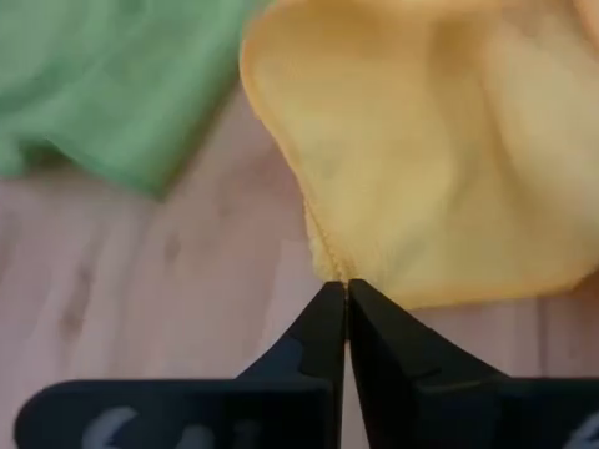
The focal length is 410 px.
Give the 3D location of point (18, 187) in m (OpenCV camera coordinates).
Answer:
(-0.135, -0.018, 0.195)

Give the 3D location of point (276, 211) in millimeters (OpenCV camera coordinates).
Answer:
(-10, -5, 168)

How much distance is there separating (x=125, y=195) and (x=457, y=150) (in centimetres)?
14.4

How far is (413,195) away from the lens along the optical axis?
5.97 inches

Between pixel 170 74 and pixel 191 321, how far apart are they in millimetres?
115

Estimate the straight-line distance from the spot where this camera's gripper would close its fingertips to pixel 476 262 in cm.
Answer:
6.4

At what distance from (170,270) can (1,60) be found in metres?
0.16

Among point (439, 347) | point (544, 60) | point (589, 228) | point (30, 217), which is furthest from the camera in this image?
point (30, 217)

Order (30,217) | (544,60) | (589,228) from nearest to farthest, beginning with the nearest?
(589,228), (544,60), (30,217)

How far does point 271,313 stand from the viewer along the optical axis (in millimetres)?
152

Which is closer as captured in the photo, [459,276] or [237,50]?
[459,276]

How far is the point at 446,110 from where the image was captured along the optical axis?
16.4 cm

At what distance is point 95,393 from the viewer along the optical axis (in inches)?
1.39

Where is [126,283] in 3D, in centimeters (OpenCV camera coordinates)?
(-7.1, 2.4, 16.7)

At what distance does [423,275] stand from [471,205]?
3.4cm

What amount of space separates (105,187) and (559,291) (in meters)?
0.19

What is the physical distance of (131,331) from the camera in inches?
6.24

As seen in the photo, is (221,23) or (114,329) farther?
(221,23)

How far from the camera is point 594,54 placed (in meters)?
0.16

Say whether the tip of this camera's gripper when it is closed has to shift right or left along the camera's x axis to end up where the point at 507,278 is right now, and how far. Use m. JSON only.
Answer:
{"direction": "right", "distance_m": 0.062}

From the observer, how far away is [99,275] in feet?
0.56

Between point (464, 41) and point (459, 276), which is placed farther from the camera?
point (464, 41)

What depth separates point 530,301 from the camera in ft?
0.46

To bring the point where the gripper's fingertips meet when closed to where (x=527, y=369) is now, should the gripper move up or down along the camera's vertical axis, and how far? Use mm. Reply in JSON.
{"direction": "down", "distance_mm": 28}

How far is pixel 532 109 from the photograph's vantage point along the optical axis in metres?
0.16

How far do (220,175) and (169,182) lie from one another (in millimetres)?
24

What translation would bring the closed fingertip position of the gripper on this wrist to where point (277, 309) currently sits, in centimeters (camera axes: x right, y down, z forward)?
(-2.0, 1.2, 4.3)
